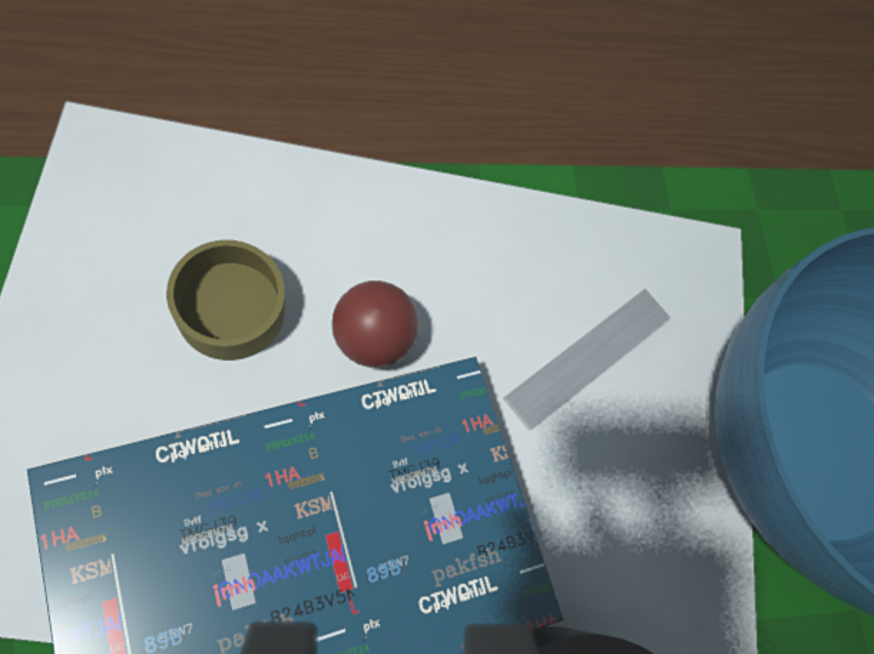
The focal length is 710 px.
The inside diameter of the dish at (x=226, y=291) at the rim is 48 mm.
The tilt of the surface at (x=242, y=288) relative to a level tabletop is 0 deg.
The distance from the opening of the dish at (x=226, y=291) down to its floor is 20 mm.
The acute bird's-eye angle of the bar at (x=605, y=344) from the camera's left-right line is 39 deg.
